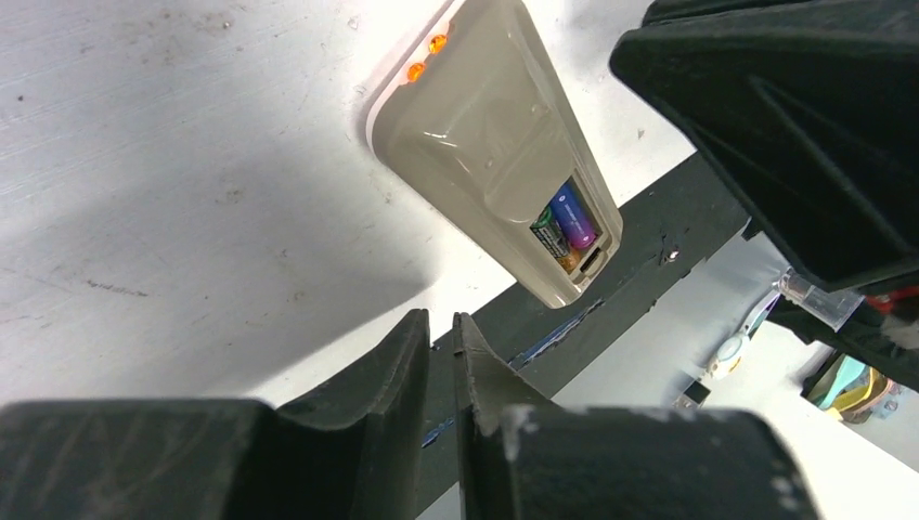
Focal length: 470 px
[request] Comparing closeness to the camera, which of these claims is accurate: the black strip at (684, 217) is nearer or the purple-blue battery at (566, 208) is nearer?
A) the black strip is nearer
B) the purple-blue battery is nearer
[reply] B) the purple-blue battery is nearer
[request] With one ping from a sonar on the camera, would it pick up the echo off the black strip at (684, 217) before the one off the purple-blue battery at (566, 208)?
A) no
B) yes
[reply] A) no
